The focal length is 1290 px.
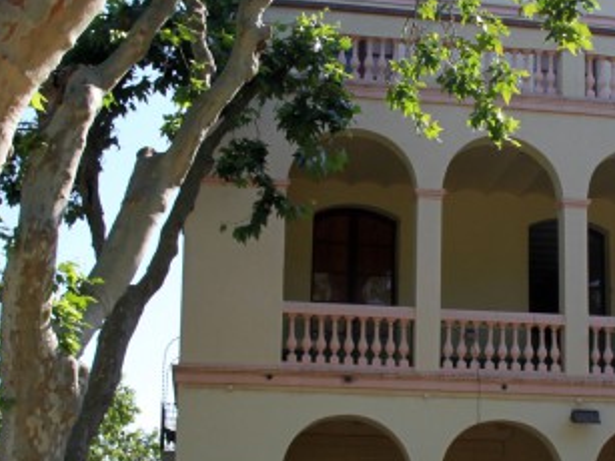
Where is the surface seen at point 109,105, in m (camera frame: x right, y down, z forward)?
(-2.24, -1.42, 15.42)

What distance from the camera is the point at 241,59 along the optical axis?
11.5 meters

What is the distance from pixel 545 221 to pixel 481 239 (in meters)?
1.02

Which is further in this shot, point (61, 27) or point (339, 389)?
point (339, 389)

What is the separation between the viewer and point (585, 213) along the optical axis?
16.6 m

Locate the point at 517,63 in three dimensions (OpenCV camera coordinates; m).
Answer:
(2.77, -2.21, 16.94)

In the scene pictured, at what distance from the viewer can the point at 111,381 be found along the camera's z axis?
14.5m

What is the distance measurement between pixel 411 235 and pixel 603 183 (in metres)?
2.95

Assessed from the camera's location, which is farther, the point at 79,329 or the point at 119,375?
the point at 119,375

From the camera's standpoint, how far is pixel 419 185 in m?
16.2

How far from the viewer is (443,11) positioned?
1682 centimetres

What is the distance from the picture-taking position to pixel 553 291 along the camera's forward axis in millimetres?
18761

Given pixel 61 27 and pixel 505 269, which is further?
pixel 505 269

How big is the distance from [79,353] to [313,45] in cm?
681

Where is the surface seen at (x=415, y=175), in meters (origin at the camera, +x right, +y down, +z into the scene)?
(1.37, -0.69, 16.27)

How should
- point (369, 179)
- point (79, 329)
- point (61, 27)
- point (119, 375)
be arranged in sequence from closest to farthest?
point (61, 27)
point (79, 329)
point (119, 375)
point (369, 179)

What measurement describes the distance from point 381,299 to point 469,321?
2370 mm

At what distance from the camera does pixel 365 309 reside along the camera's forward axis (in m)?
15.9

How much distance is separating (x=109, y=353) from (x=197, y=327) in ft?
4.72

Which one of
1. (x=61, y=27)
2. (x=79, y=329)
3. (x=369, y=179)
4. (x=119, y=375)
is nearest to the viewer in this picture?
(x=61, y=27)

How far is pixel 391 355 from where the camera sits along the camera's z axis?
15.7 metres

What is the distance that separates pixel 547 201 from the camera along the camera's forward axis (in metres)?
18.8

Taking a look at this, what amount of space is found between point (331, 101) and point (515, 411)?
4.39 m
